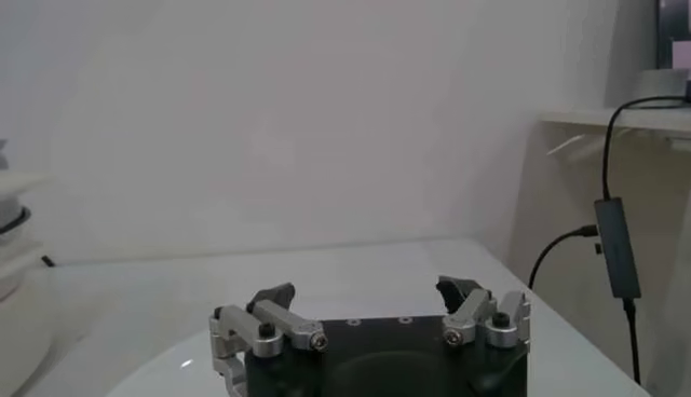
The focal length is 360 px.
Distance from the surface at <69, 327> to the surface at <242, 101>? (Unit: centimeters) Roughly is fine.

38 centimeters.

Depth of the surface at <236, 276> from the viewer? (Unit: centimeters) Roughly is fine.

54 centimeters.

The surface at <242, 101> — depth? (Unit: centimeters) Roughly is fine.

56 centimeters.

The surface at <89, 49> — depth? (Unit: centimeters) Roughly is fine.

52 centimeters.

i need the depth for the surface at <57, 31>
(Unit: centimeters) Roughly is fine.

51 centimeters.

